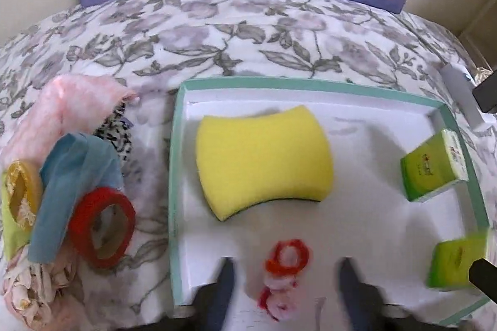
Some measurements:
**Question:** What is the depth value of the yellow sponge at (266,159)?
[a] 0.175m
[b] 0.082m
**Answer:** a

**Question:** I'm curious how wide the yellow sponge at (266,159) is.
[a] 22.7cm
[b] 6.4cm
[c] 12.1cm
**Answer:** b

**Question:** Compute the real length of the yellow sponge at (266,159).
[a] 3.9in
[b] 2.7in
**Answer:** a

